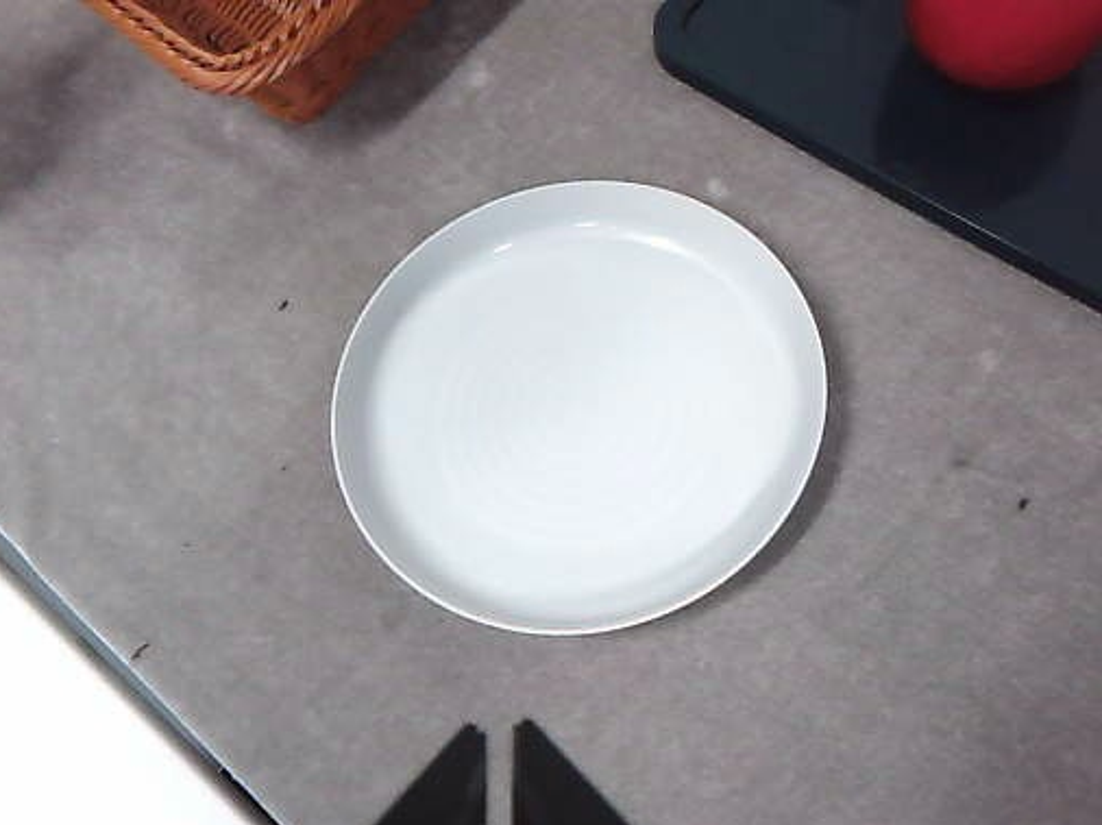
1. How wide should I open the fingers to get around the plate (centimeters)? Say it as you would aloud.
nineteen centimetres
